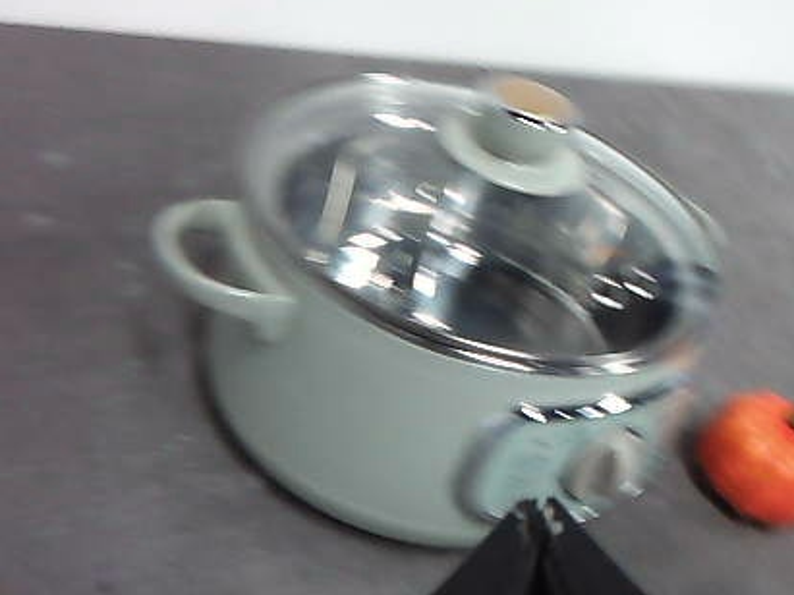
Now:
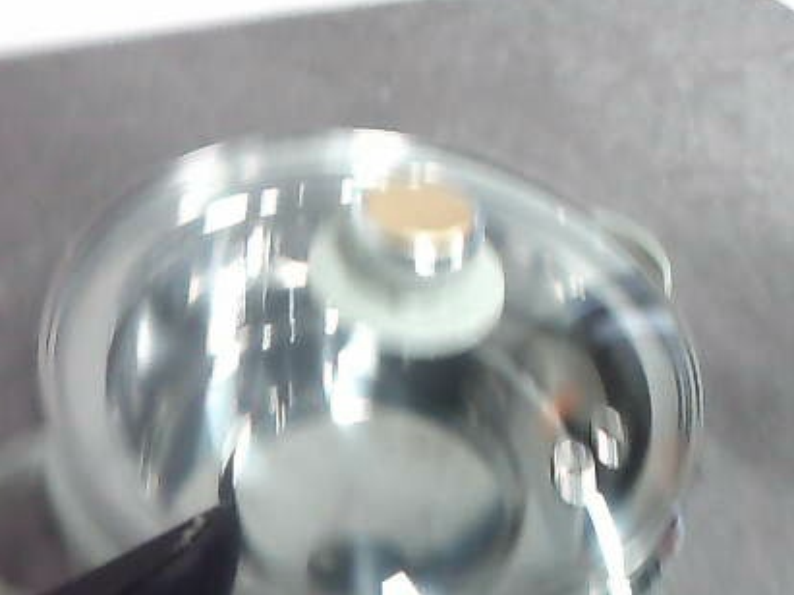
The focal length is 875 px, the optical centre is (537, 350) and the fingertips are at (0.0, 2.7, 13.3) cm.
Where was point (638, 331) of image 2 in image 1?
[678, 259]
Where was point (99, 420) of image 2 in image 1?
[273, 191]
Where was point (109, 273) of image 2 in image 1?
[300, 118]
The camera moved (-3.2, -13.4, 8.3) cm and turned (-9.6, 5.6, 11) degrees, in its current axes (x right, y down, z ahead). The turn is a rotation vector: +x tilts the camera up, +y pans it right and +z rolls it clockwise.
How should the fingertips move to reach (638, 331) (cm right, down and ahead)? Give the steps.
Same point in image 1: (678, 259)
Lens distortion: small
Without the rotation = (678, 259) rotated by (9.6, -5.6, -11) degrees = (560, 91)
Parallax in y = 91 − 331 = -240 px
Pixels from centre = 91 − 350 = -259 px
Depth = (focal length × move down − pixels from centre × move ahead) / parallax = (875 × (-13.4) − (-259) × 8.3) / (-240) = (-11725 − (-2149.7)) / (-240) = -9575.3 / (-240) = 39.9 cm
Right of the camera = (x − centre x) × depth / focal length = (638 − 537) × 39.9 / 875 = 4.6 cm
Down from the camera = (y − centre y) × depth / focal length = (331 − 350) × 39.9 / 875 = -0.9 cm
From the fingertips = (right, down, depth) − fingertips = (4.6, -0.9, 39.9) − (0.0, 2.7, 13.3) = (4.6, -3.6, 26.6) cm
Between the fingers? no
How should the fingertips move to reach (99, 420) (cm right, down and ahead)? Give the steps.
Same point in image 1: (273, 191)
Lens distortion: small
Without the rotation = (273, 191) rotated by (9.6, -5.6, -11) degrees = (121, 92)
Parallax in y = 92 − 420 = -328 px
Pixels from centre = 92 − 350 = -258 px
Depth = (focal length × move down − pixels from centre × move ahead) / parallax = (875 × (-13.4) − (-258) × 8.3) / (-328) = (-11725 − (-2141.4)) / (-328) = -9583.6 / (-328) = 29.2 cm
Right of the camera = (x − centre x) × depth / focal length = (99 − 537) × 29.2 / 875 = -14.6 cm
Down from the camera = (y − centre y) × depth / focal length = (420 − 350) × 29.2 / 875 = 2.3 cm
From the fingertips = (right, down, depth) − fingertips = (-14.6, 2.3, 29.2) − (0.0, 2.7, 13.3) = (-14.6, -0.4, 15.9) cm
Between the fingers? no
